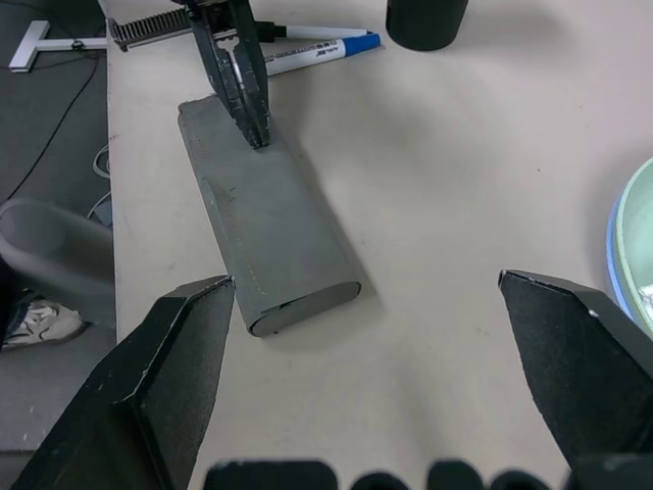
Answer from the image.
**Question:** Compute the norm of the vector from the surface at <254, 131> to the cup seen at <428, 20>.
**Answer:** about 15.5 cm

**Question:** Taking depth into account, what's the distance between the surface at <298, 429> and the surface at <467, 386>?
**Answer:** about 7.7 cm

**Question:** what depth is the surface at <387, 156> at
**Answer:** about 24.7 cm

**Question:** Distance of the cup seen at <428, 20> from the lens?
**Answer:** about 27.7 cm

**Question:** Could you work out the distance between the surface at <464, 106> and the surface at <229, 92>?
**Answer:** about 15.4 cm

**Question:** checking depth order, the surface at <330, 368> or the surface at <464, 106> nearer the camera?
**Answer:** the surface at <330, 368>

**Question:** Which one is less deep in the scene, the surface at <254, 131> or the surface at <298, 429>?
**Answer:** the surface at <298, 429>

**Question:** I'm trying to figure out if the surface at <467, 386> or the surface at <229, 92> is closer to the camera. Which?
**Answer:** the surface at <467, 386>

